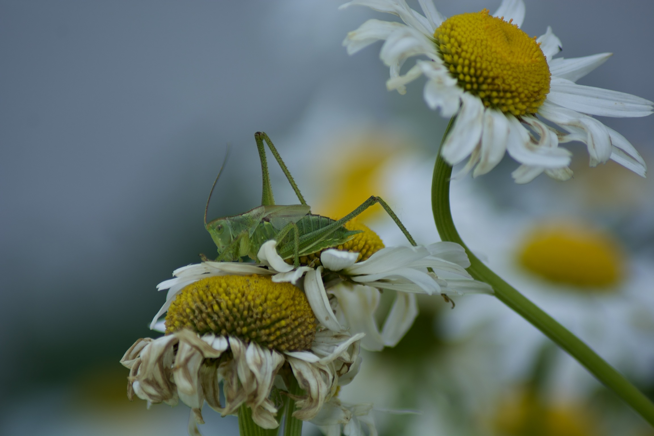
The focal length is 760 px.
From this vantage point, how far off is the wilted daisy at [375, 274]?
8.7 cm.

please estimate depth for the white daisy petal at [400, 274]
8.4 cm.

Estimate the camera's range to the yellow pollen disc at [245, 312].
8.1 cm.

How much distance separates the camera from point [453, 251]?
8.4 cm.

What's the depth of point [212, 349] in this frame?
7.7 cm.

How far does the camera sit from point [232, 293]?
8.2 cm.

Estimate depth: point [310, 233].
9.6 cm.

What distance is there between the wilted daisy at [375, 274] and the white daisy petal at [400, 274]?
0.4 cm.

